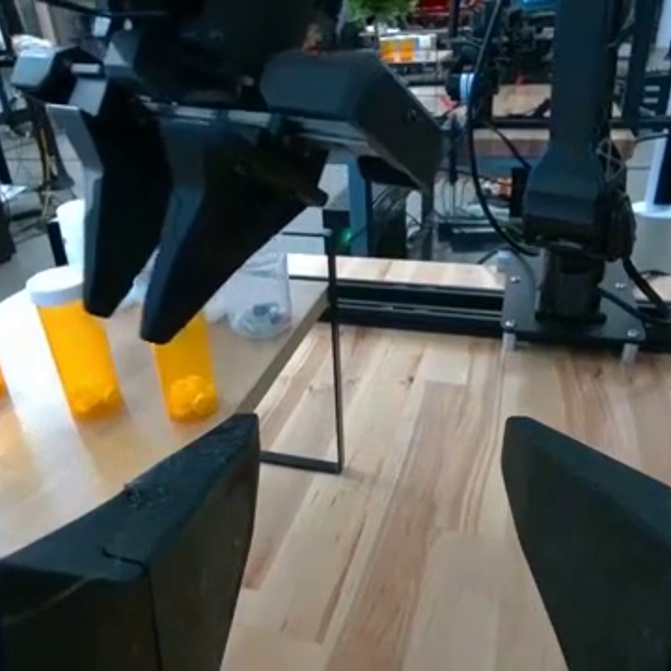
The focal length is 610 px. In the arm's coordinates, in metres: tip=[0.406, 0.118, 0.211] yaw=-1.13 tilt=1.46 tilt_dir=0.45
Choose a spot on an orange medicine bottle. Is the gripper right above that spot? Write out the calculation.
Orange medicine bottle: at (79, 343)
Spot straight below the gripper: below the picture
Gap right in the picture ≈ -0.117 m
Gap up in the picture ≈ 0.125 m
Picture right, in the arm's axes = (cos(yaw), sin(yaw)) = (cos(-1.13), sin(-1.13)) = (0.427, -0.904)
Picture up, in the arm's axes = (-sin(yaw), cos(yaw)) = (0.904, 0.427)
Move = gap right × picture right + gap up × picture up = -0.117 × (0.427, -0.904) + 0.125 × (0.904, 0.427) = (0.063, 0.159) m
Target = tip + move = (0.406, 0.118) + (0.063, 0.159) = (0.469, 0.277) m
Distance to move = √(0.063² + 0.159²) = 0.171 m
Lined up (within 0.02 m)? 0.171 ≥ 0.02, so no
